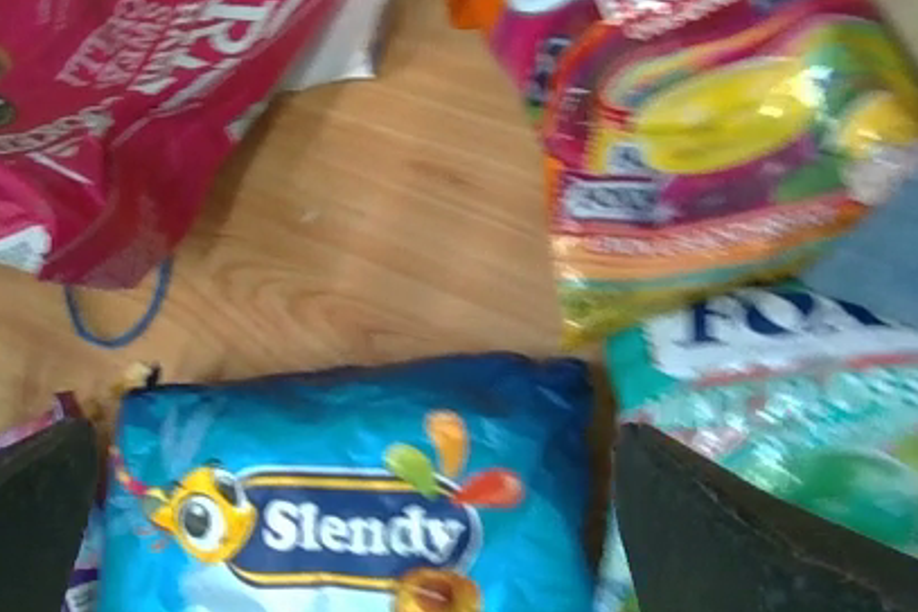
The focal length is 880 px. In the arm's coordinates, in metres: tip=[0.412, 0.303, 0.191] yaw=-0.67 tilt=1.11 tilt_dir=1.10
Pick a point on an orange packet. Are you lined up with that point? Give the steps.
Orange packet: at (707, 66)
Where the gripper would land, going straight down: (525, 476)
Gap right in the picture ≈ 0.061 m
Gap up in the picture ≈ 0.122 m
Picture right, in the arm's axes = (cos(yaw), sin(yaw)) = (cos(-0.67), sin(-0.67)) = (0.784, -0.621)
Picture up, in the arm's axes = (-sin(yaw), cos(yaw)) = (0.621, 0.784)
Move = gap right × picture right + gap up × picture up = 0.061 × (0.784, -0.621) + 0.122 × (0.621, 0.784) = (0.124, 0.058) m
Target = tip + move = (0.412, 0.303) + (0.124, 0.058) = (0.536, 0.361) m
Length of the move = √(0.124² + 0.058²) = 0.137 m
Lined up (within 0.02 m)? 0.137 ≥ 0.02, so no
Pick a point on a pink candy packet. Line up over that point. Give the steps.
Pink candy packet: at (41, 123)
Where the gripper would land, going straight down: (525, 476)
Gap right in the picture ≈ -0.169 m
Gap up in the picture ≈ 0.131 m
Picture right, in the arm's axes = (cos(yaw), sin(yaw)) = (cos(-0.67), sin(-0.67)) = (0.784, -0.621)
Picture up, in the arm's axes = (-sin(yaw), cos(yaw)) = (0.621, 0.784)
Move = gap right × picture right + gap up × picture up = -0.169 × (0.784, -0.621) + 0.131 × (0.621, 0.784) = (-0.051, 0.208) m
Target = tip + move = (0.412, 0.303) + (-0.051, 0.208) = (0.361, 0.511) m
Length of the move = √((-0.051)² + 0.208²) = 0.214 m
Already lined up (within 0.02 m)? 0.214 ≥ 0.02, so no
